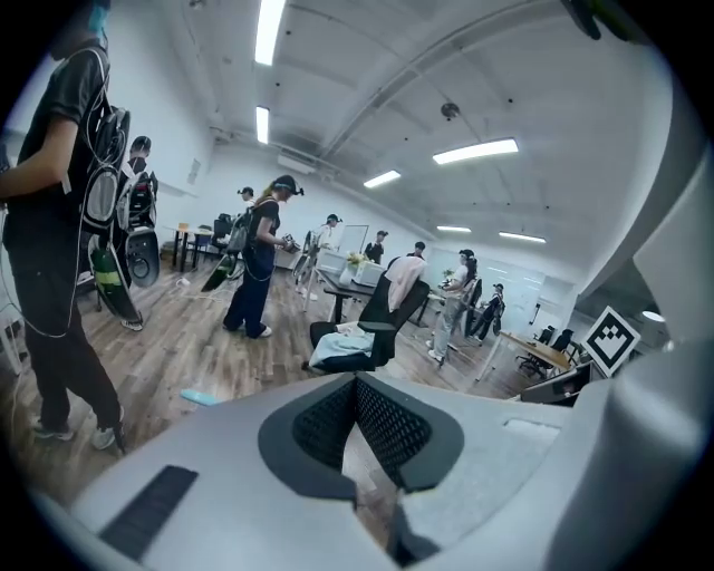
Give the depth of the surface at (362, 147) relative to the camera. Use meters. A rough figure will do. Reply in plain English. Along the camera's viewing axis, the surface at (362, 147) is 3.42 meters out.
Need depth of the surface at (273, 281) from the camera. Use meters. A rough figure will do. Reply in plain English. In camera coordinates, the surface at (273, 281) has a depth of 3.44 meters.
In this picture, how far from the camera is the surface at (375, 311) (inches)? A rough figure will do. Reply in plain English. The range from the camera to the surface at (375, 311) is 54 inches.
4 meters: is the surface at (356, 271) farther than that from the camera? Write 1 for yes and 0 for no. 0
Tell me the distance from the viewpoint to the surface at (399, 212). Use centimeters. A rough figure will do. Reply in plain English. The z-distance from the camera to the surface at (399, 212) is 530 centimeters.
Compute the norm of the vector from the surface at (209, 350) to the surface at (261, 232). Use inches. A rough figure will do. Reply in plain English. A string stretched from the surface at (209, 350) to the surface at (261, 232) would measure 43 inches.
